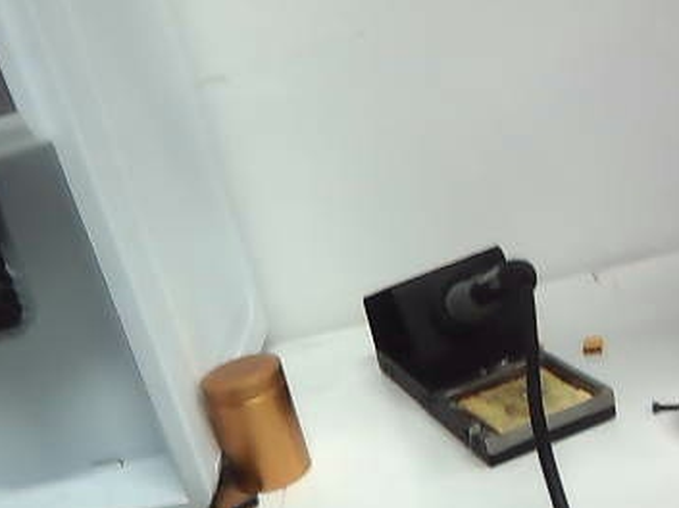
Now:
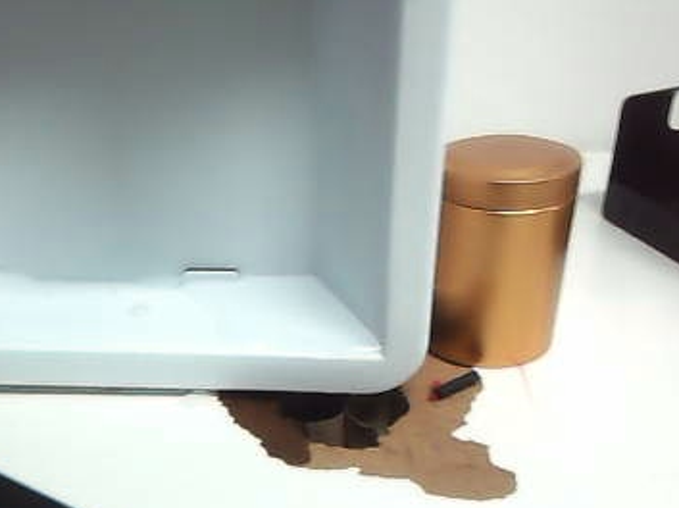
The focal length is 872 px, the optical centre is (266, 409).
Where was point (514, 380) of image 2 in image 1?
[277, 497]
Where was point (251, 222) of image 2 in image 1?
[119, 433]
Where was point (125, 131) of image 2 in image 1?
[36, 399]
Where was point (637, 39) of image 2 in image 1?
[403, 242]
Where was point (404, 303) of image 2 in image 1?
[186, 468]
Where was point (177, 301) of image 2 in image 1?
[87, 486]
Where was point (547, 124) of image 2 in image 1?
hidden
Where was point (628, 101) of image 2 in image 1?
[363, 301]
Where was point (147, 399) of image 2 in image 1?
out of view
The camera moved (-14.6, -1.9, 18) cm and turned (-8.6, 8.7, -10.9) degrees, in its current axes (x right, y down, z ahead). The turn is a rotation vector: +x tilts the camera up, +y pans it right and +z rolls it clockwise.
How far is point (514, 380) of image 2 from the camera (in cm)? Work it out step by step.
Same point in image 1: (277, 497)
Lens distortion: small
Corrected for the turn = (277, 497) rotated by (8.6, -8.7, 10.9) degrees = (140, 354)
Disparity in x = 140 - 514 = -374 px
Pixels from centre = 140 - 266 = -126 px
Depth = (focal length * move right - pixels from centre * move ahead) / disparity = (872 * (-14.6) - (-126) * 18) / (-374) = (-12731.2 - (-2268)) / (-374) = -10463.2 / (-374) = 28.0 cm
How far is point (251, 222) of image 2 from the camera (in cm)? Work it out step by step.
Same point in image 1: (119, 433)
Lens distortion: small
Corrected for the turn = (119, 433) rotated by (8.6, -8.7, 10.9) degrees = (-13, 258)
Disparity in x = -13 - 251 = -264 px
Pixels from centre = -13 - 266 = -279 px
Depth = (focal length * move right - pixels from centre * move ahead) / disparity = (872 * (-14.6) - (-279) * 18) / (-264) = (-12731.2 - (-5022)) / (-264) = -7709.2 / (-264) = 29.2 cm
